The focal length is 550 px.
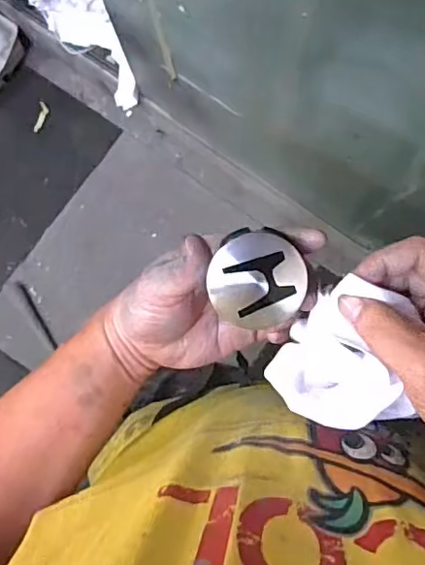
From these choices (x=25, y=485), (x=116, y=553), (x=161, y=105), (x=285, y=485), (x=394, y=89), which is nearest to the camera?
(x=116, y=553)

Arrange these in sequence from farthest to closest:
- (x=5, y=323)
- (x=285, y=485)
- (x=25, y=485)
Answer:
(x=5, y=323), (x=25, y=485), (x=285, y=485)

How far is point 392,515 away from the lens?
0.291m

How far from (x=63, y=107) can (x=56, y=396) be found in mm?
1159

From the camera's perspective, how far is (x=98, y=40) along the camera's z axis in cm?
121.2

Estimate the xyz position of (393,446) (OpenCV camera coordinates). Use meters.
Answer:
(0.119, 0.106, 0.356)

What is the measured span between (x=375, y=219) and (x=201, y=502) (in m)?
0.740

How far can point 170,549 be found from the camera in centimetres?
25.6

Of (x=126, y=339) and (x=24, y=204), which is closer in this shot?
(x=126, y=339)

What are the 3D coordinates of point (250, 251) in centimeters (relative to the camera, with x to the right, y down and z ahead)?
(2.3, -1.8, 31.0)

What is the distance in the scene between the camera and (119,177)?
138.8cm

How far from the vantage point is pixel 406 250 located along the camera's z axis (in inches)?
11.34

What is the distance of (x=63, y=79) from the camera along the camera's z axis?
138.8 centimetres

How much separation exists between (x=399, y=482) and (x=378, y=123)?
51.2 centimetres

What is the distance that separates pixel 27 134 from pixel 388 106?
3.319ft

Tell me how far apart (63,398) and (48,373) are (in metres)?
0.020

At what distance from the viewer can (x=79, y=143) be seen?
1.380 metres

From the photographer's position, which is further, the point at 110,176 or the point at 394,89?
the point at 110,176

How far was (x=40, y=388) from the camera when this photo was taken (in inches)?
15.00

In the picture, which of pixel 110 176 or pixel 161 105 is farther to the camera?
pixel 110 176

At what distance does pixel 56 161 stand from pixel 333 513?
1.249m

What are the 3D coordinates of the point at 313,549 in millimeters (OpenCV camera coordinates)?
(49, 126, 270)

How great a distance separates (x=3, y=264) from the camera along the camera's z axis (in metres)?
1.396
